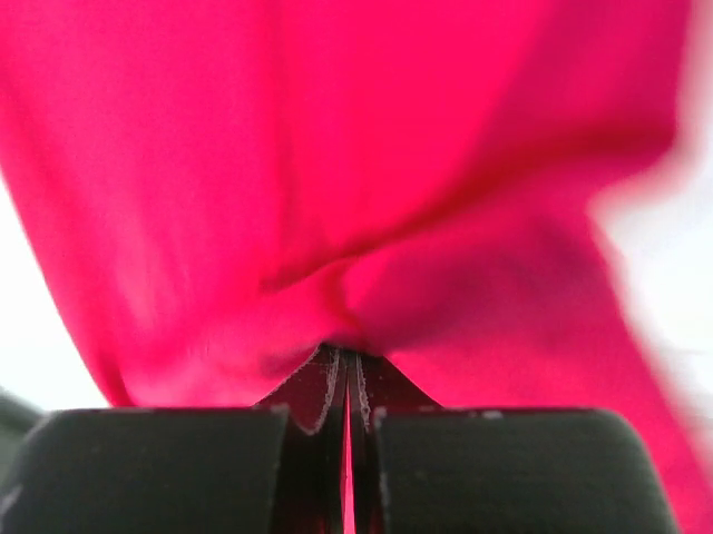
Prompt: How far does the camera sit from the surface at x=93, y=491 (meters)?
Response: Somewhere near 0.030 meters.

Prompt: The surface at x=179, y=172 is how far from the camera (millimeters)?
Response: Close to 142 millimeters.

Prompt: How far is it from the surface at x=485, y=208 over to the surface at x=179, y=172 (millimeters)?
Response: Just about 97 millimeters.

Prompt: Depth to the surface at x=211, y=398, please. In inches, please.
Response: Approximately 7.0 inches.

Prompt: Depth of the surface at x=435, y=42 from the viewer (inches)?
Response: Depth: 4.2 inches.

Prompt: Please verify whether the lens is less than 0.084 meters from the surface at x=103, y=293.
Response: No.

